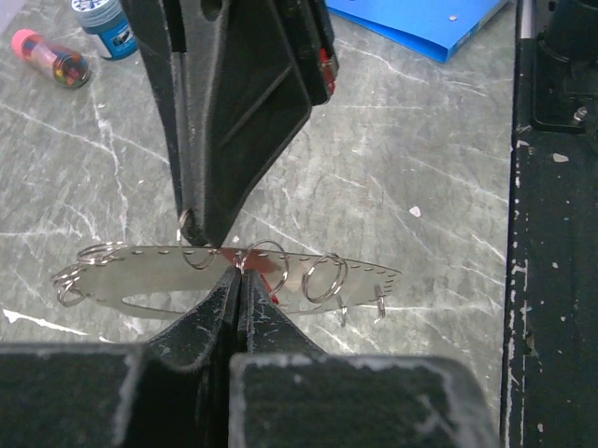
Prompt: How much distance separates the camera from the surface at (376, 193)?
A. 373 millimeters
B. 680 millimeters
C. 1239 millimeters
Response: A

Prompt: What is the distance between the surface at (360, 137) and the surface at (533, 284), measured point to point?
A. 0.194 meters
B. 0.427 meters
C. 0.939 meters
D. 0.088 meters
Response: A

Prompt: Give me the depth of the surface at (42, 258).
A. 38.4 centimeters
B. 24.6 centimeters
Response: A

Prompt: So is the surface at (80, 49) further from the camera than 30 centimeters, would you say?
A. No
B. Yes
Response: B

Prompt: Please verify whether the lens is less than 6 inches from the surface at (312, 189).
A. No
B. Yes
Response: A

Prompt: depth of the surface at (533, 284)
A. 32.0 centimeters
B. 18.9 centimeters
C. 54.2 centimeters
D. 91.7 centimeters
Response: A

